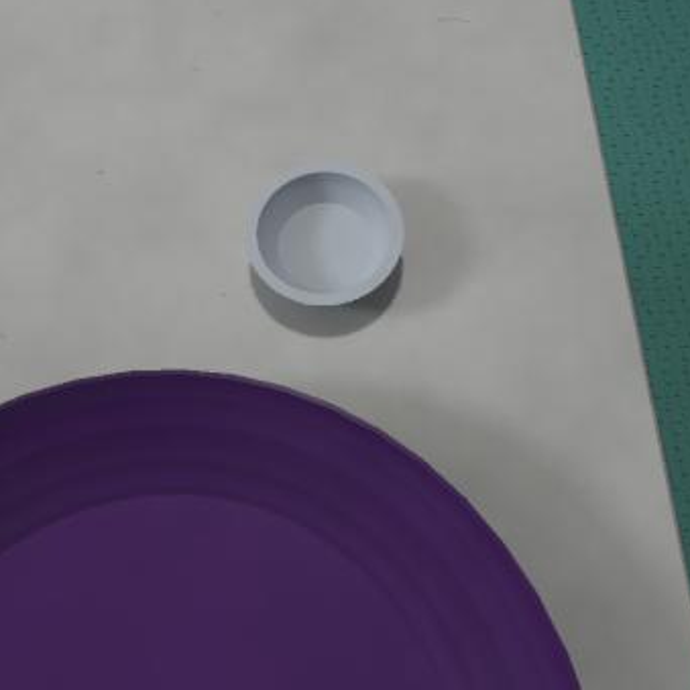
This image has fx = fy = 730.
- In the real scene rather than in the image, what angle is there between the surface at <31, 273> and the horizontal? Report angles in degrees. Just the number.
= 0
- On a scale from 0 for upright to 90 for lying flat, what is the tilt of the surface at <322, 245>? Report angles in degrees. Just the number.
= 90
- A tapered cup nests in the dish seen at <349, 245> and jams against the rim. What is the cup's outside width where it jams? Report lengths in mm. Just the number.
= 53
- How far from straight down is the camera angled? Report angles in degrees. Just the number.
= 17
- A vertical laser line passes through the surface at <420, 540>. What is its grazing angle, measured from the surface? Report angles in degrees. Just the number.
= 58
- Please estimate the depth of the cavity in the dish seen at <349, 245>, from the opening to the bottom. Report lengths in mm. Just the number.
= 13
